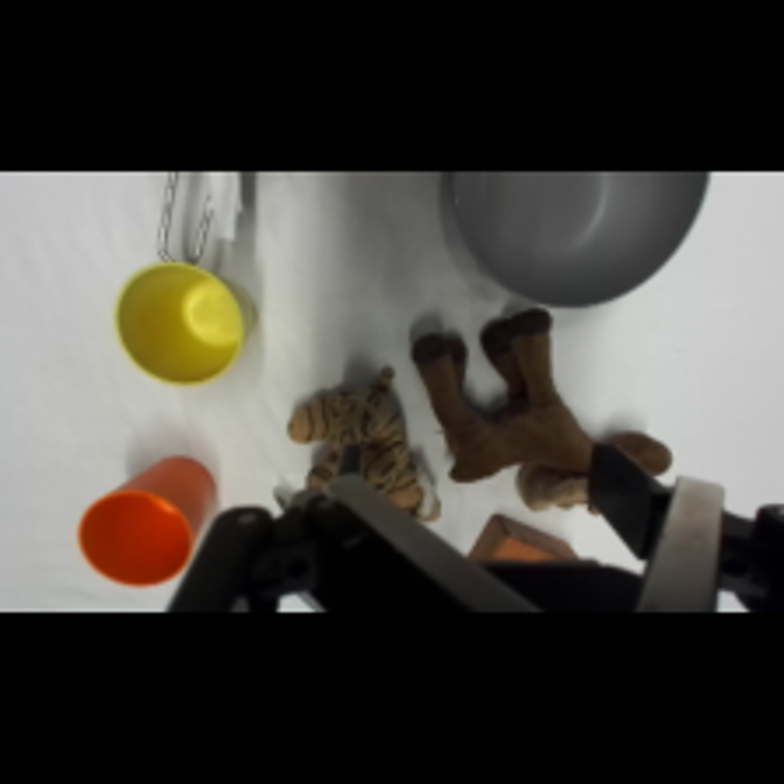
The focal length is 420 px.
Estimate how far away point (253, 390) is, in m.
0.37
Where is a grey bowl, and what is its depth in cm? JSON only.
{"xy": [575, 232], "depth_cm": 35.0}
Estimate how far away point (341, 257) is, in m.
0.34
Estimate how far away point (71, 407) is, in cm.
36.4
